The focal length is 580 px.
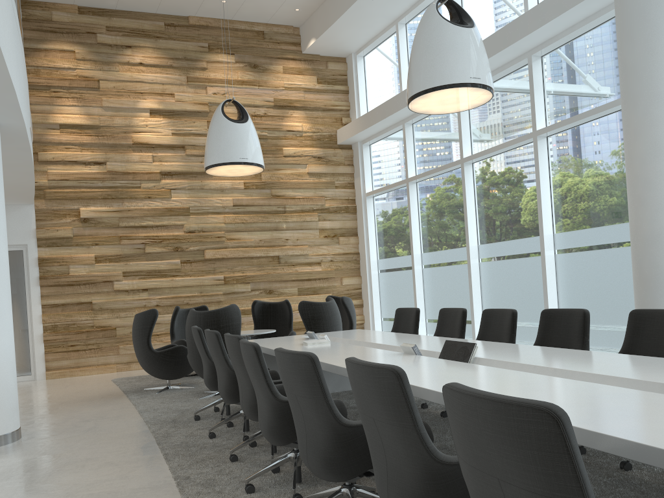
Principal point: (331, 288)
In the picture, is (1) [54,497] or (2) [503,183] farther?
(2) [503,183]

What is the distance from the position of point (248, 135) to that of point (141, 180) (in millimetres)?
3471

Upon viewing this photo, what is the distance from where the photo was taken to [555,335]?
4712 millimetres

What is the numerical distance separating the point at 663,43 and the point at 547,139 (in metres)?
2.49

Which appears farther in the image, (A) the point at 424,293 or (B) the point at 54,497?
(A) the point at 424,293

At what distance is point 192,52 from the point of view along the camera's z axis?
11140 millimetres

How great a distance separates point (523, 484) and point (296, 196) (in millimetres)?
10717

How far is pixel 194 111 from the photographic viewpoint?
36.5ft

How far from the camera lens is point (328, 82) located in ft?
39.7

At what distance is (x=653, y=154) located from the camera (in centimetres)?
539

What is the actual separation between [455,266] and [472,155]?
6.19 feet

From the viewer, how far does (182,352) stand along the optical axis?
7.71 metres

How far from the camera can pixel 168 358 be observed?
765cm

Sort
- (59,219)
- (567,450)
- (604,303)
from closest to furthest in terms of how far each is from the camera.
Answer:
(567,450), (604,303), (59,219)

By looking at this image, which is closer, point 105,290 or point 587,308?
point 587,308

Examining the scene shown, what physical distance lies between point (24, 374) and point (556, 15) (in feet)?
32.6

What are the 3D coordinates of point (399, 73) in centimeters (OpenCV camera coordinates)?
(126, -399, 1065)

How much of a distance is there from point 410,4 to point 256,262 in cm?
549

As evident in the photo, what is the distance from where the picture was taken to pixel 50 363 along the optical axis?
10165mm

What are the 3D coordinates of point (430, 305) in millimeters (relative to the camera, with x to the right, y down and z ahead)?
(1796, 297, 10516)

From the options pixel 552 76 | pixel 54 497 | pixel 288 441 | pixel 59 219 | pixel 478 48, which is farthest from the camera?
pixel 59 219

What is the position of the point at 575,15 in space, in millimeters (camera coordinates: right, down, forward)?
(2883, -3232, 6809)

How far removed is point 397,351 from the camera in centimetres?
481
